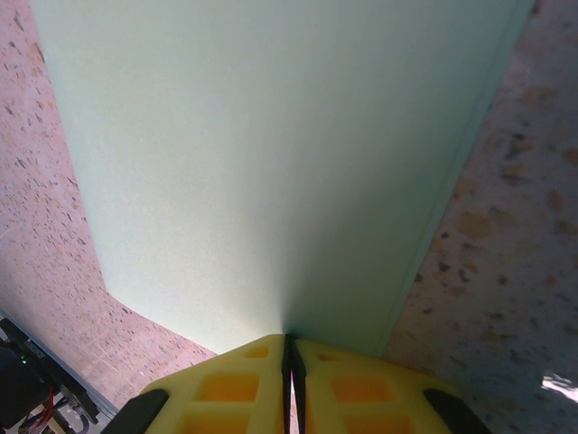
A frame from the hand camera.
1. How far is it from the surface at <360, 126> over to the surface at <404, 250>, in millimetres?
22 millimetres.
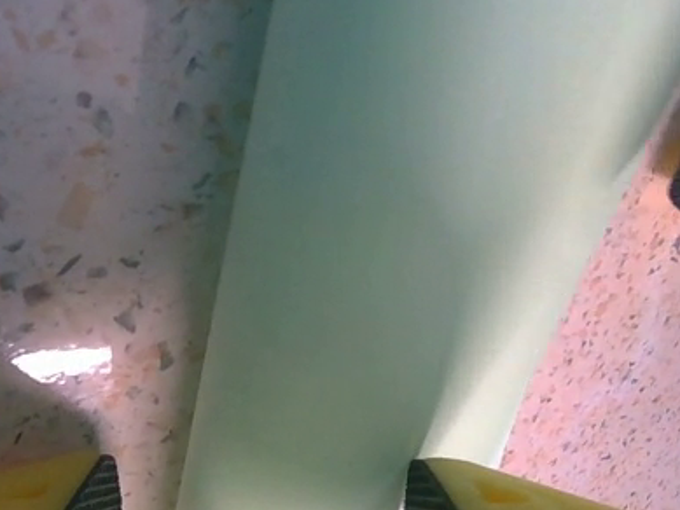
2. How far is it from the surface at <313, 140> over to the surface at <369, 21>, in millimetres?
15 millimetres.
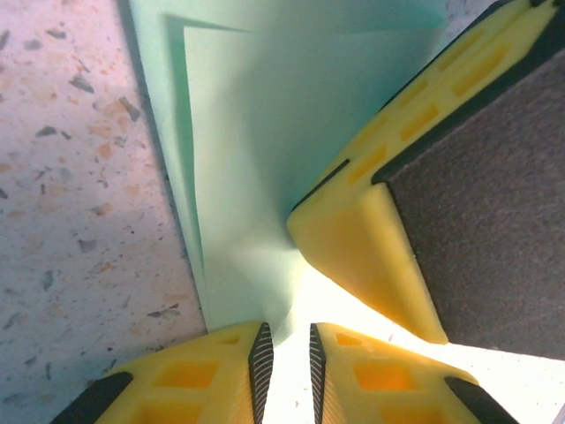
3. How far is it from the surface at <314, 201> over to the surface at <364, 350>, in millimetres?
33 millimetres.
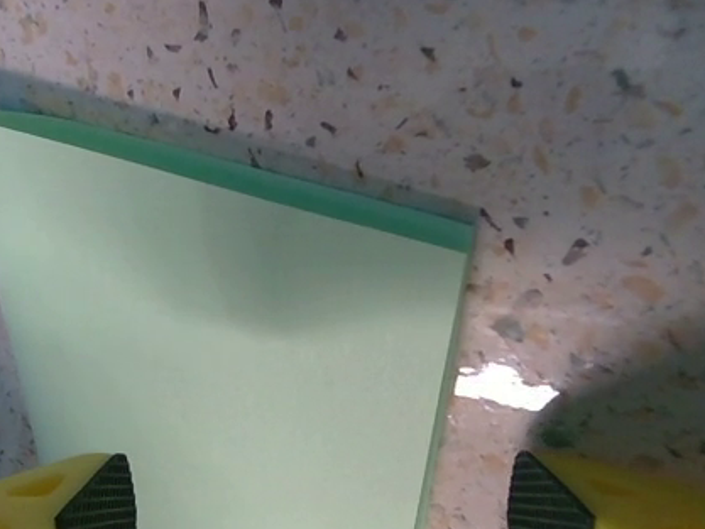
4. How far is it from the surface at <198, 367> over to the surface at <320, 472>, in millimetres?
29 millimetres.
